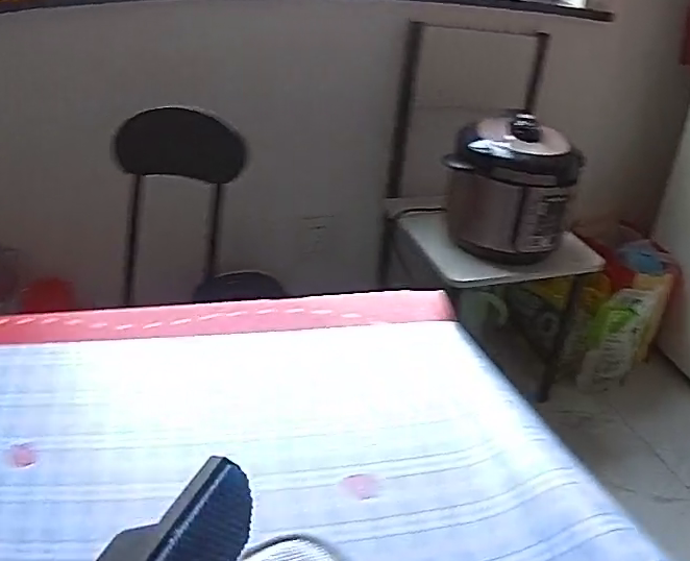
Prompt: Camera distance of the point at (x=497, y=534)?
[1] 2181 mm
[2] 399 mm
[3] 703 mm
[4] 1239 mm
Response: 2

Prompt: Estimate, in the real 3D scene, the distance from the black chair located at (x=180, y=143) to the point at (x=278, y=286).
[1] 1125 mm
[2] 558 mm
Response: 2

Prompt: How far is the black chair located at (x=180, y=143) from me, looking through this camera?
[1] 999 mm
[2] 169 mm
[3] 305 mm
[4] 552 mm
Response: 1

